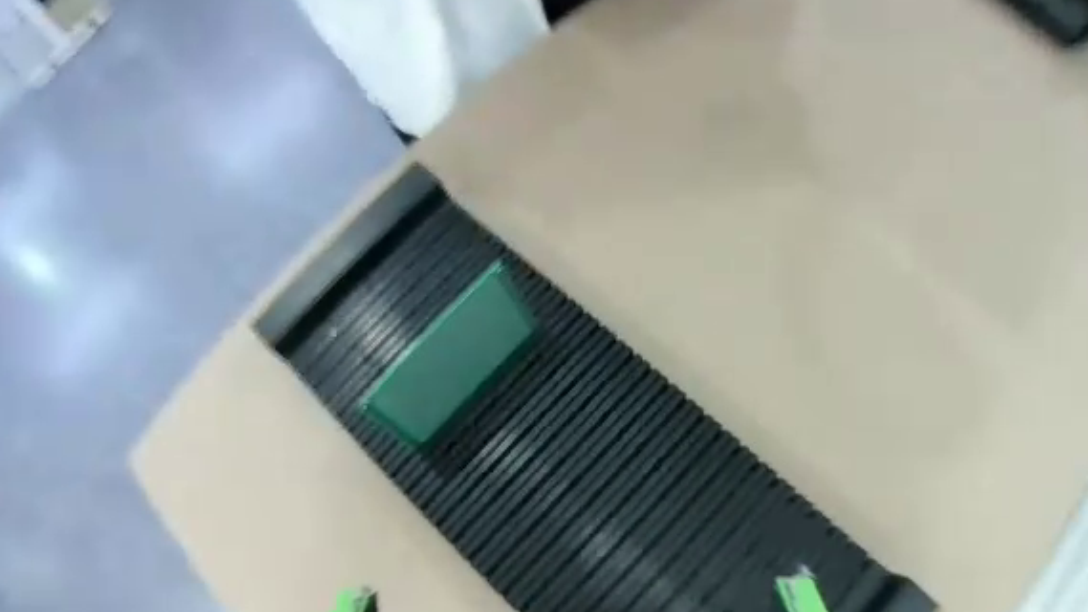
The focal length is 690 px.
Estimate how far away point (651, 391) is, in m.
0.456
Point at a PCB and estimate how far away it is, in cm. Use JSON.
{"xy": [450, 350], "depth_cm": 42.9}
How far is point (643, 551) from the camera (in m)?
0.422
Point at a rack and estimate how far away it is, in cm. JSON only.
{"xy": [601, 513], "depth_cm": 43.2}
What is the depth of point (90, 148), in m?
1.803
